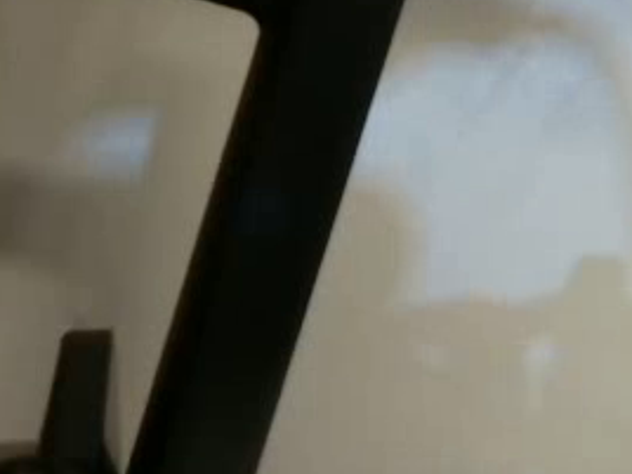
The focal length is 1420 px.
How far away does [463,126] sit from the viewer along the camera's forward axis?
245mm

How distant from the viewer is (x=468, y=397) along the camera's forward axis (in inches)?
10.02

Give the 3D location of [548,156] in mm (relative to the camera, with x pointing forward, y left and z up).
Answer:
(248, -39, 14)

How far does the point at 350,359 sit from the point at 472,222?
0.03 meters

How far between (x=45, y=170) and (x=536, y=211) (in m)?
0.08

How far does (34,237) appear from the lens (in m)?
0.24

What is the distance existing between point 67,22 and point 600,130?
0.09 metres

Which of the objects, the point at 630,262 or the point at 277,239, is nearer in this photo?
the point at 277,239

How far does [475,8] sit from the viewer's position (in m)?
0.24

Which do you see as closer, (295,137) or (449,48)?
(295,137)

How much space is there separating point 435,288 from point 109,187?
0.06 metres

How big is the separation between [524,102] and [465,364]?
0.05m

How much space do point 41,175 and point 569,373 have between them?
97 mm

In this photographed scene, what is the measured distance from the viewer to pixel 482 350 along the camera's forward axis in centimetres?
25.3

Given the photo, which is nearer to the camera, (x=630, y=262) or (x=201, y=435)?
(x=201, y=435)

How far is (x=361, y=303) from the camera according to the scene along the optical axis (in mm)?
250

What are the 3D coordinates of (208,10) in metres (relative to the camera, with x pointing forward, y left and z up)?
(0.238, 0.018, 0.038)

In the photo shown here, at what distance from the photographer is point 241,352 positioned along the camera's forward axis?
0.17 meters

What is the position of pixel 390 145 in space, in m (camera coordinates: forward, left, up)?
(0.245, -0.013, 0.016)

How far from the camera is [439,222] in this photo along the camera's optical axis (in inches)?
9.77

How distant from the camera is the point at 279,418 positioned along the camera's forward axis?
0.827ft
